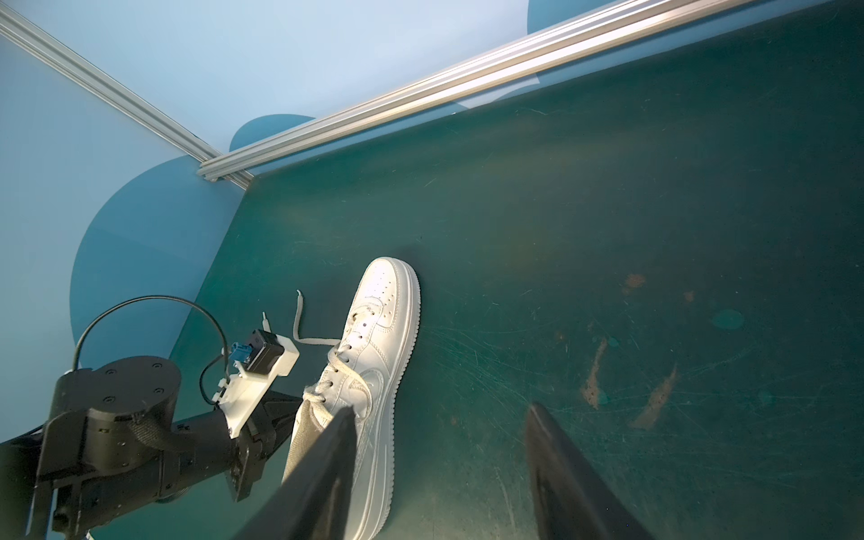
**Looking at the image, how far left or right of the fingertips is the white sneaker located at x=367, y=358, in inches? Format: JSON Count right as positive.**
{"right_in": -2.6}

**How far away from the viewer does the white sneaker located at x=367, y=358 sit, in inches? Format: JSON**
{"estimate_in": 12.3}

